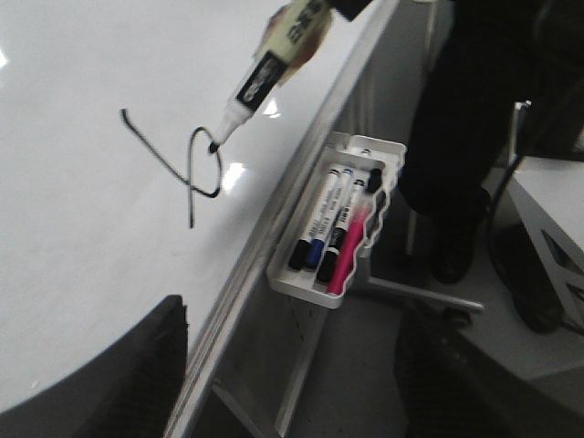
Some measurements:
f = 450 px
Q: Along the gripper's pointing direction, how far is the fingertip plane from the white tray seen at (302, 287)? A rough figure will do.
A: ~12 inches
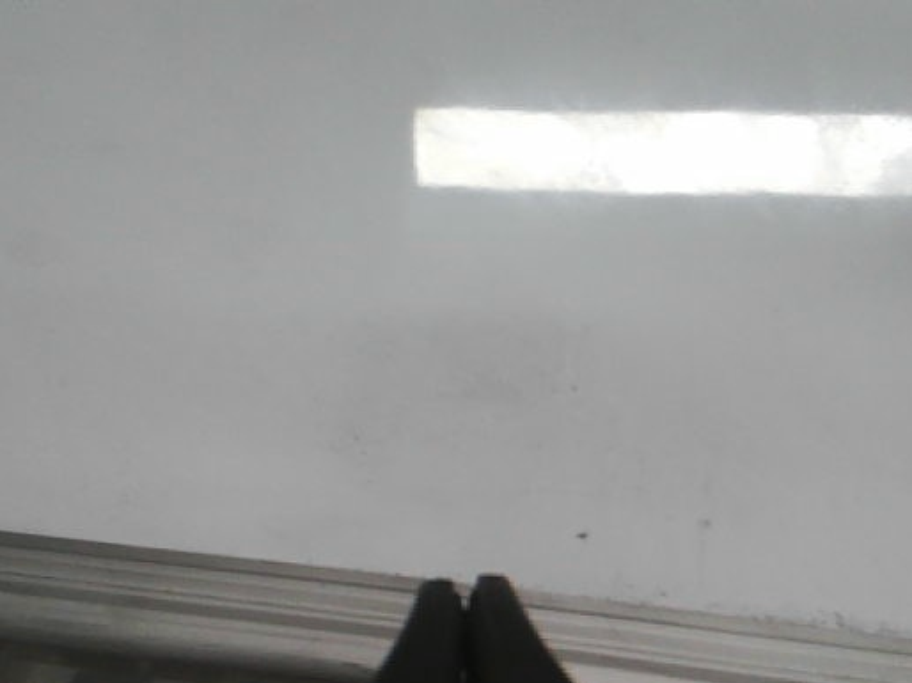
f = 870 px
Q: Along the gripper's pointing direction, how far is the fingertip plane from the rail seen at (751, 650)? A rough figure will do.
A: ~3 inches
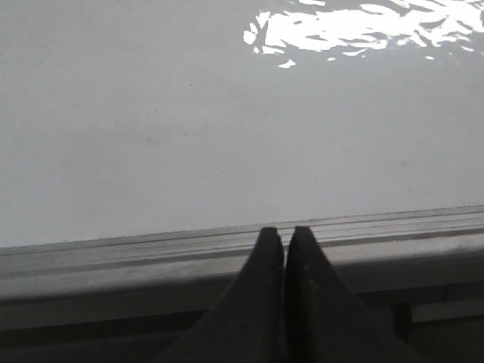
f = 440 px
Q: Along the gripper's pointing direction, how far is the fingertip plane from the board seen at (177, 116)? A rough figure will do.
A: ~3 inches
